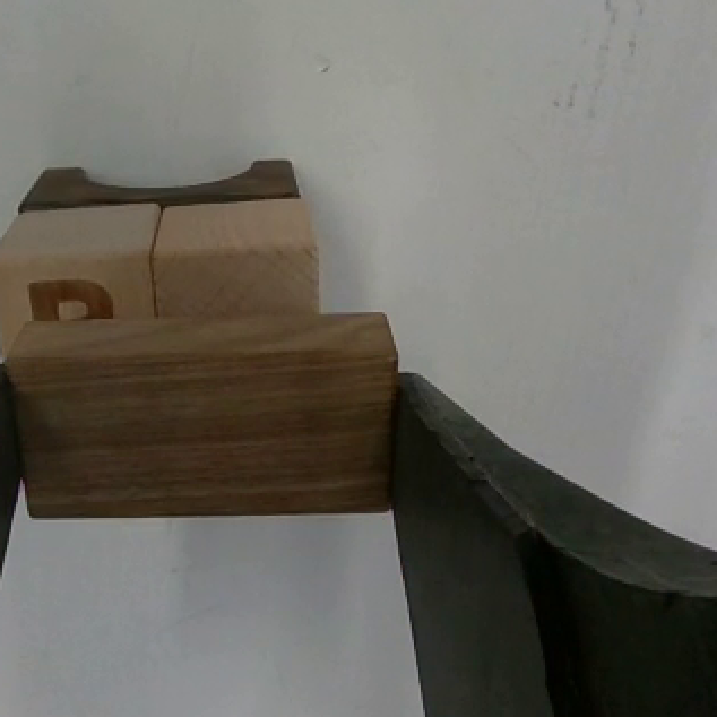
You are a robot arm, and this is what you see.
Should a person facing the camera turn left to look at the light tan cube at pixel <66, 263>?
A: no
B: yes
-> A
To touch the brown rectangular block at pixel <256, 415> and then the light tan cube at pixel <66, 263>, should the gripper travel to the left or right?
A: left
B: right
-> A
